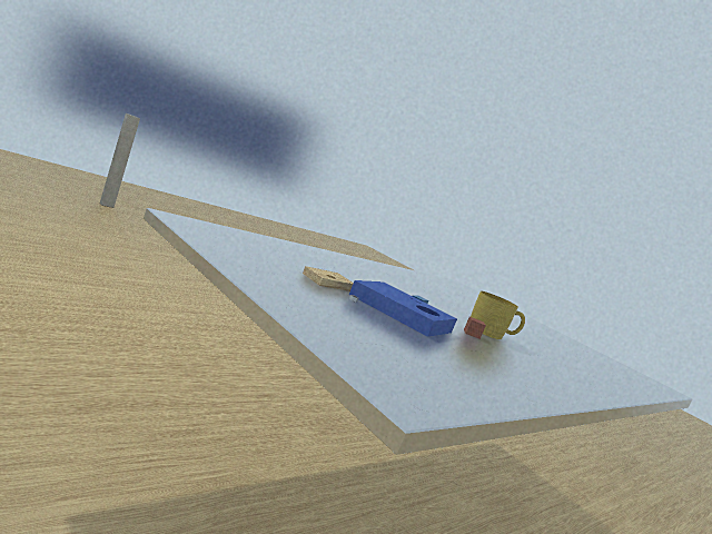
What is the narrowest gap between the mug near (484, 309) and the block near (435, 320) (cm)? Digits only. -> 14.0
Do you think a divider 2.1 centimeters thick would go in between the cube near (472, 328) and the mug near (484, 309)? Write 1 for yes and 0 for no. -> 1
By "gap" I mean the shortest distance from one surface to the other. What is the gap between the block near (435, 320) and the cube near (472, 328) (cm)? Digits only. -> 6.0
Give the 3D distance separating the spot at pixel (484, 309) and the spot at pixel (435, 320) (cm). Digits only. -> 25.8
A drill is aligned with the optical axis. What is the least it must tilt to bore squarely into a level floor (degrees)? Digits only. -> 81
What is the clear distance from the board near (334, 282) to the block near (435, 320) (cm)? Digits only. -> 1.4
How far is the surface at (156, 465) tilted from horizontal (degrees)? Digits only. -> 0
